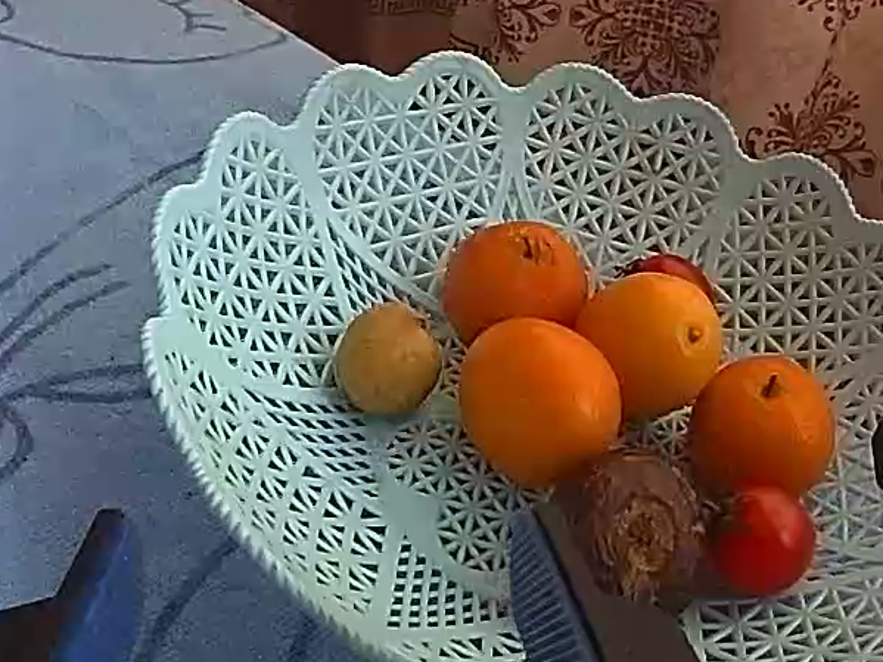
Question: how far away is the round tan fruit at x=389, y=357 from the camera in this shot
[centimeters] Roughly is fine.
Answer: 22 cm

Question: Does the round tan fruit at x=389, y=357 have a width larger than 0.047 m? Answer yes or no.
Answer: No

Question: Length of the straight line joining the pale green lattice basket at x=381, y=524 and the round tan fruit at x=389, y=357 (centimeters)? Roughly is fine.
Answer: 4 cm

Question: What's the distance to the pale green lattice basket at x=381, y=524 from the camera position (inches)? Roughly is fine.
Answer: 8 in

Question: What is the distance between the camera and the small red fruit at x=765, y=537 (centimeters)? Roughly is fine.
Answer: 18 cm

